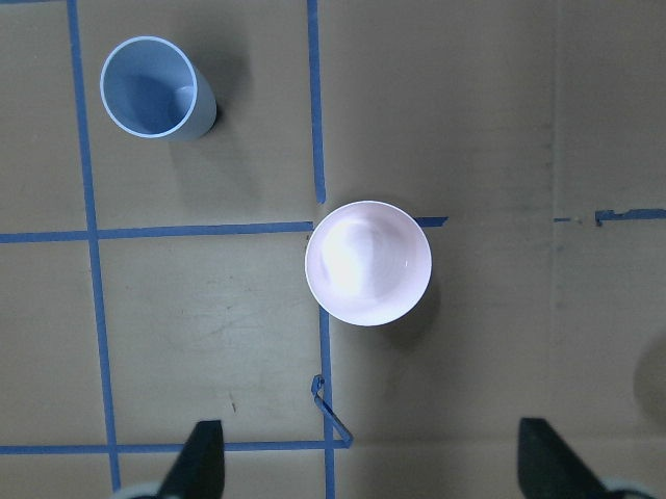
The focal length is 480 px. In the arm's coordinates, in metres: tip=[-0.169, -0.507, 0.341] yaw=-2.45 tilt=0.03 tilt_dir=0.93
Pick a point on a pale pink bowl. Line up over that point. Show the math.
Pale pink bowl: pixel (367, 264)
Where the gripper would land: (357, 269)
Offset right in the picture ≈ 0.010 m
Offset up in the picture ≈ 0.006 m
Picture right, in the arm's axes = (cos(yaw), sin(yaw)) = (cos(-2.45), sin(-2.45)) = (-0.770, -0.638)
Picture up, in the arm's axes = (-sin(yaw), cos(yaw)) = (0.638, -0.770)
Move = offset right × picture right + offset up × picture up = 0.010 × (-0.770, -0.638) + 0.006 × (0.638, -0.770) = (-0.004, -0.011) m
Goal = tip + move = (-0.169, -0.507) + (-0.004, -0.011) = (-0.173, -0.518) m
Distance to move = √((-0.004)² + (-0.011)²) = 0.012 m
Lined up before the move (within 0.02 m)? 0.012 < 0.02, so yes
